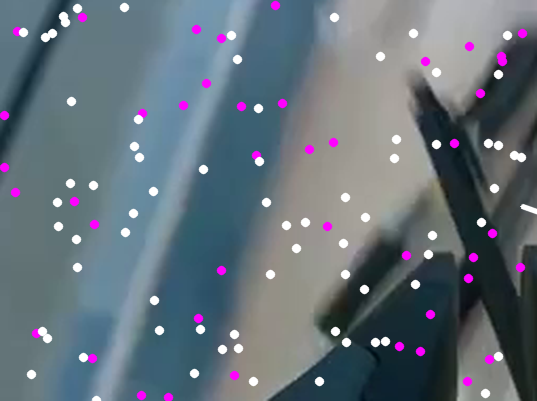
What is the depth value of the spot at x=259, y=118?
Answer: 0.248 metres.
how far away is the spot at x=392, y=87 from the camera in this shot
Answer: 0.242 metres.
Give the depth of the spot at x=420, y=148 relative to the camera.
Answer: 0.228 metres.
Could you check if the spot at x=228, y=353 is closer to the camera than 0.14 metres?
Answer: No.
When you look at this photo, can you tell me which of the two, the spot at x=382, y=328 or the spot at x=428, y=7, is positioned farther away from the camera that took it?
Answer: The spot at x=428, y=7.
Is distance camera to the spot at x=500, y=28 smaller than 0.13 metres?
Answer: No.
